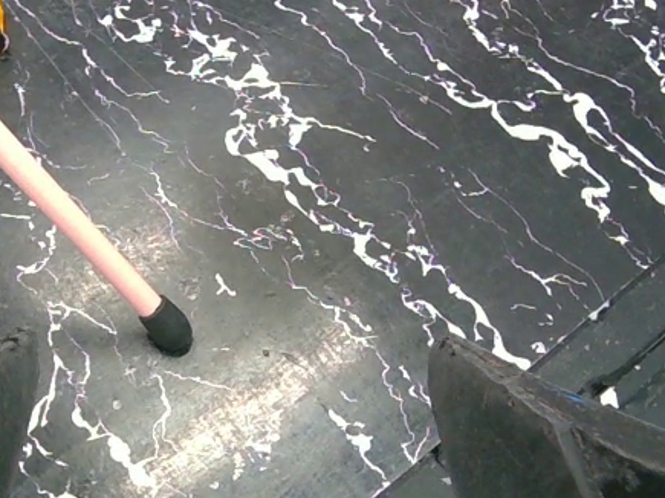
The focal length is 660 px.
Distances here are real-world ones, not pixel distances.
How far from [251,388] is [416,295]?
0.104m

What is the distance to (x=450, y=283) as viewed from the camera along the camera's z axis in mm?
375

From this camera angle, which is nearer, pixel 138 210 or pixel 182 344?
pixel 182 344

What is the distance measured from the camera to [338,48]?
0.450 m

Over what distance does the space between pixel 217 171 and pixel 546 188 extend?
7.72 inches

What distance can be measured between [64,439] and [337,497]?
134 millimetres

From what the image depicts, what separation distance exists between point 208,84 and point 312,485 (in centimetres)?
25.4

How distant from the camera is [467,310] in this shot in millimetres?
369

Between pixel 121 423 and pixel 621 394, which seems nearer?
pixel 121 423

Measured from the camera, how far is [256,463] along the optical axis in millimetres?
314

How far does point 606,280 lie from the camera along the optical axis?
0.390 metres

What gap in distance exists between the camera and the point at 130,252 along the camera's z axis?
0.357m

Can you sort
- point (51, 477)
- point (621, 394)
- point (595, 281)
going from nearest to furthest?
1. point (51, 477)
2. point (621, 394)
3. point (595, 281)

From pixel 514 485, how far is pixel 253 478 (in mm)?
225

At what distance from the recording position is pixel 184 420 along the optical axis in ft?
1.044

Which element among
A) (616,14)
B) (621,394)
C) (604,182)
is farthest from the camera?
(616,14)

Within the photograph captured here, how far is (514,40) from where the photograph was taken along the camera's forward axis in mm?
473

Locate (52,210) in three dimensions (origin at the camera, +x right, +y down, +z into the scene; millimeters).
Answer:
(-122, -17, 276)

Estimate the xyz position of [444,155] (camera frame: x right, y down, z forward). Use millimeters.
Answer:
(66, -57, 418)

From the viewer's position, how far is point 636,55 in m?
0.480

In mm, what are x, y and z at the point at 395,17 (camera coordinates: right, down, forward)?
(42, -159, 470)

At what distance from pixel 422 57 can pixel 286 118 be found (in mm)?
107

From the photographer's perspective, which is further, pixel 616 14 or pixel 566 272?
pixel 616 14
